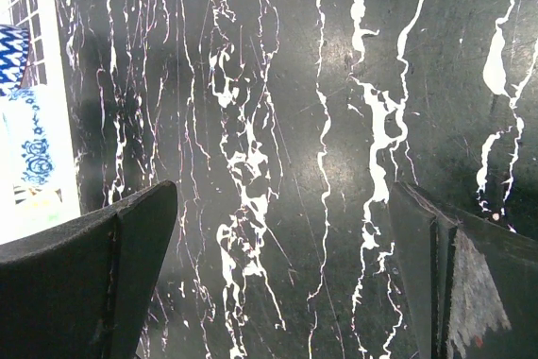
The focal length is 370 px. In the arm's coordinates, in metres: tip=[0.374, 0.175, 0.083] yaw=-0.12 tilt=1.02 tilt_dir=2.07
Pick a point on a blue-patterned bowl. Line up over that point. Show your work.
Blue-patterned bowl: at (28, 113)
Where the gripper would land: (370, 166)
Gap right in the image ≈ -0.338 m
Gap up in the image ≈ 0.024 m
Image right, in the arm's axes = (cos(yaw), sin(yaw)) = (cos(-0.12), sin(-0.12)) = (0.993, -0.120)
Image up, in the arm's axes = (-sin(yaw), cos(yaw)) = (0.120, 0.993)
Move = gap right · image right + gap up · image up = -0.338 · (0.993, -0.120) + 0.024 · (0.120, 0.993) = (-0.333, 0.064) m
Goal = tip + move = (0.374, 0.175) + (-0.333, 0.064) = (0.041, 0.239) m
Length of the move = √((-0.333)² + 0.064²) = 0.339 m
Lined up before the move (within 0.02 m)? 0.339 ≥ 0.02, so no
